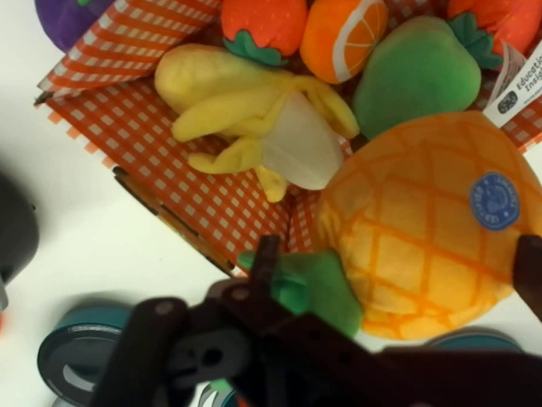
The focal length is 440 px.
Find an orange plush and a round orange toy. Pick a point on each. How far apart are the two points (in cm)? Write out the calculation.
Orange plush: at (263, 15), depth ~ 23.6 cm
Round orange toy: at (348, 15), depth ~ 23.2 cm
Gap across the image ~ 4.5 cm
Depth gap = 23.6 - 23.2 = 0.4 cm
Distance = sqrt(gap across the image**2 + depth gap**2) = sqrt(4.5**2 + 0.4**2) = 4.5 cm
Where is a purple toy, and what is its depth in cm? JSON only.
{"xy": [73, 0], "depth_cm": 22.7}
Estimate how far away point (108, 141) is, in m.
0.231
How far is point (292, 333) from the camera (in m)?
0.093
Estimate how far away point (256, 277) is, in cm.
12.6
